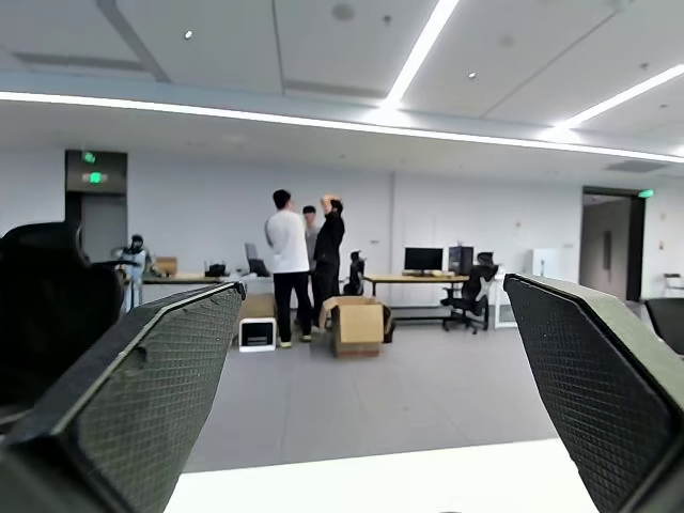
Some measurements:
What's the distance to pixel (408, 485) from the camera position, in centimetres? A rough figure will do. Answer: Around 39 cm.
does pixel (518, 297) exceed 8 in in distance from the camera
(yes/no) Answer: No.
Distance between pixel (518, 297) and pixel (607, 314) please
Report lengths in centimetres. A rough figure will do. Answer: Around 3 cm.
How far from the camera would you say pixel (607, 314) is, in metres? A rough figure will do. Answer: Around 0.06 m.
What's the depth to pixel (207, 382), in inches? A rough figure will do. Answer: Around 3 in.
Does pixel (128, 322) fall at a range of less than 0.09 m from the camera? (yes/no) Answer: Yes.
